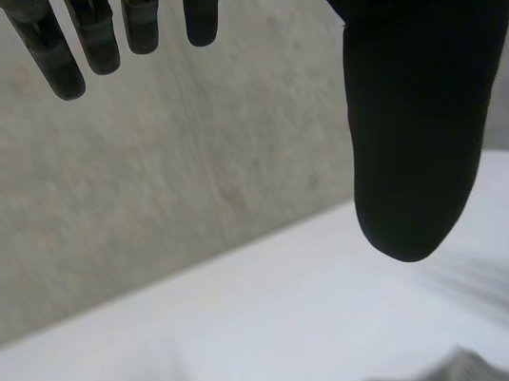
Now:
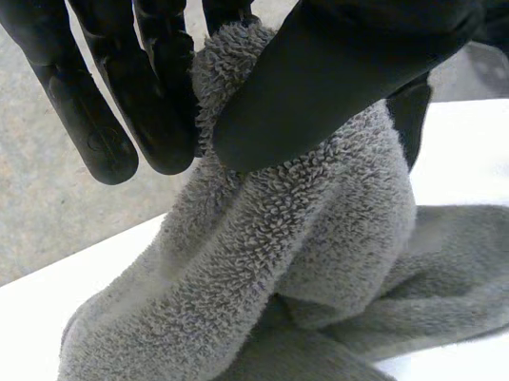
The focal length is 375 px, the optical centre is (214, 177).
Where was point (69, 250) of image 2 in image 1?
[114, 294]
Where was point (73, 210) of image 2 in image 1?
[121, 253]
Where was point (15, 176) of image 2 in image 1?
[66, 214]
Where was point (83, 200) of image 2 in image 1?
[131, 243]
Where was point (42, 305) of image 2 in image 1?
[90, 365]
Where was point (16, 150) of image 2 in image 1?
[68, 190]
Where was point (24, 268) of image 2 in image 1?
[67, 311]
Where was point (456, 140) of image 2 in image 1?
out of view
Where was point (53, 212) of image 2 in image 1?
[101, 254]
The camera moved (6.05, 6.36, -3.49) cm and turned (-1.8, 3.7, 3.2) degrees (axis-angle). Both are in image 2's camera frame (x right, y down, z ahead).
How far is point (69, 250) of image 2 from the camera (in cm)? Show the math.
In image 1: (114, 294)
Lens distortion: small
With the camera's turn undone = (114, 294) rotated by (1.8, -3.7, -3.2) degrees = (95, 289)
Disparity in y = 289 − 250 = 39 px
Pixels from centre = 289 − 177 = 112 px
Depth = (focal length × move down − pixels from centre × move ahead) / disparity = (375 × 6.36 − 112 × (-3.49)) / 39 = (2385 − (-390.88)) / 39 = 2775.88 / 39 = 71.2 cm
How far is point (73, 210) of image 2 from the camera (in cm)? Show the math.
In image 1: (121, 253)
Lens distortion: small
With the camera's turn undone = (121, 253) rotated by (1.8, -3.7, -3.2) degrees = (100, 248)
Disparity in y = 248 − 210 = 38 px
Pixels from centre = 248 − 177 = 71 px
Depth = (focal length × move down − pixels from centre × move ahead) / disparity = (375 × 6.36 − 71 × (-3.49)) / 38 = (2385 − (-247.79)) / 38 = 2632.79 / 38 = 69.3 cm
